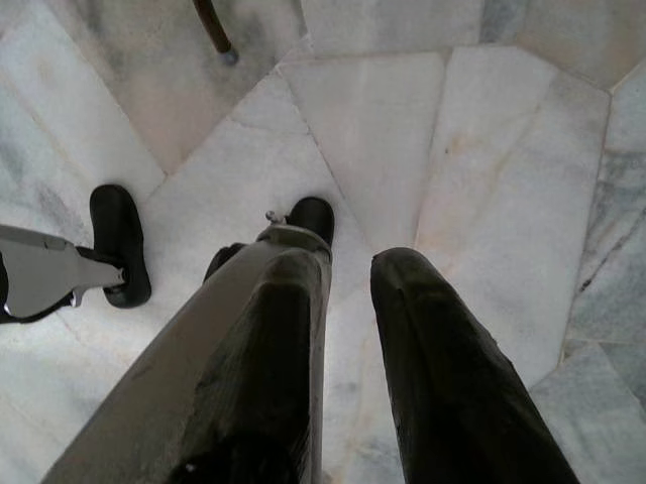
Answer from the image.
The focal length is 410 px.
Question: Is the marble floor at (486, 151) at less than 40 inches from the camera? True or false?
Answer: true

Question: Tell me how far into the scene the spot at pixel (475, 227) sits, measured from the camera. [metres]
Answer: 0.620

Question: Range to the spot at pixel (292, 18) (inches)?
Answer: 22.8

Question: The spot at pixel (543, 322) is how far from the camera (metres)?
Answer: 0.643

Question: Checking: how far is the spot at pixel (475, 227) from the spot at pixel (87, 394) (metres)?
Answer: 0.720

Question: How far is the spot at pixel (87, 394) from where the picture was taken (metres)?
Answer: 0.712

